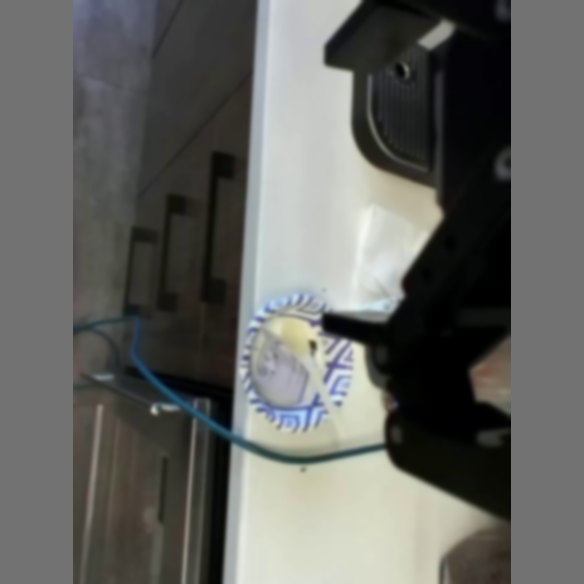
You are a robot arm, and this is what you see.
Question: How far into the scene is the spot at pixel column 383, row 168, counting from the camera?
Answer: About 60.6 centimeters

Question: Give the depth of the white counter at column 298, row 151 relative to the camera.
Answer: About 54.2 centimeters

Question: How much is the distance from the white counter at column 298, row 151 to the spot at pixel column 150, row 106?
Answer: About 152.3 centimeters

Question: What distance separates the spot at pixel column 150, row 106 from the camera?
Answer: About 181.5 centimeters

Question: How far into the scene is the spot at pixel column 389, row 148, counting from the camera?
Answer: About 56.6 centimeters

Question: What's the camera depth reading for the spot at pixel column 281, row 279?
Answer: About 52.7 centimeters

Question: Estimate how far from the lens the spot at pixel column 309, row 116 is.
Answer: About 54.6 centimeters

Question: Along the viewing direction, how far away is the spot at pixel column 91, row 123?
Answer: About 170.8 centimeters

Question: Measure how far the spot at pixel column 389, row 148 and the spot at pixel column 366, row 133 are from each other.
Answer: About 3.5 centimeters

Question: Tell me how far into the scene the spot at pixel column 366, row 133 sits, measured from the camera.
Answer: About 56.1 centimeters

